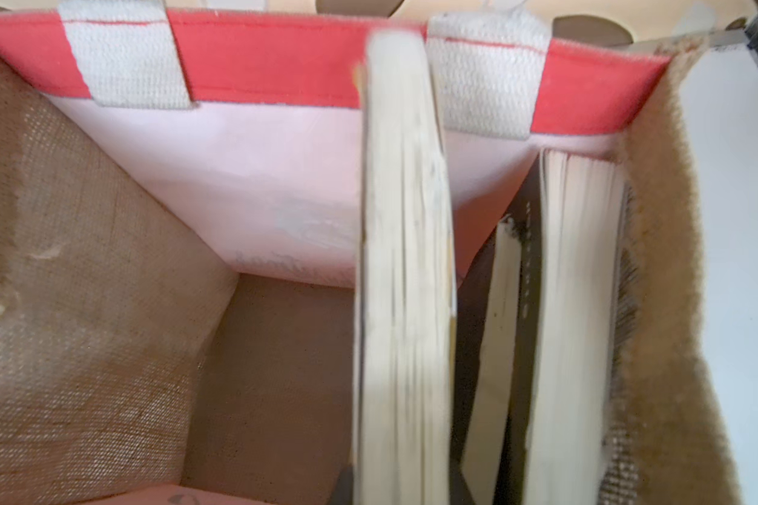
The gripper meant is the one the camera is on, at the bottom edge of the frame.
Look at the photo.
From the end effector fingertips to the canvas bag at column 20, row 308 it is 16 cm.
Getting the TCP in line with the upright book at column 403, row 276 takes 0 cm right and 5 cm up.
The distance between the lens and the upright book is 8 cm.
